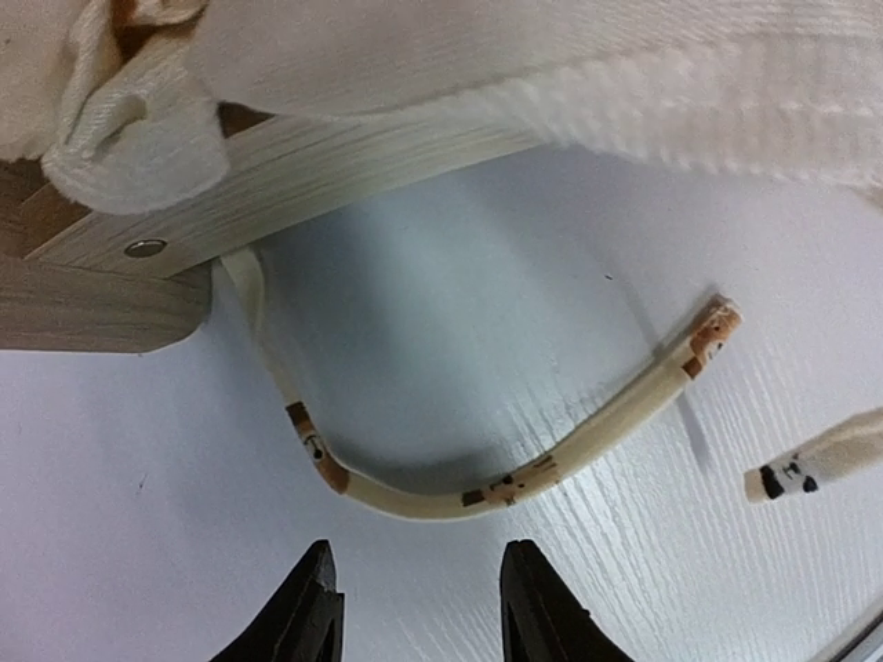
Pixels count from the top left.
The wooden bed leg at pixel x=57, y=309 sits 10cm from the gripper's fingertips.
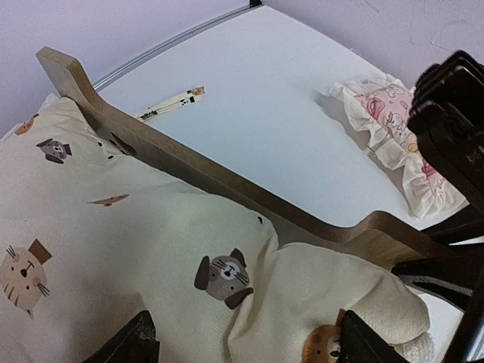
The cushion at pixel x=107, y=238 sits 8cm from the gripper's fingertips.
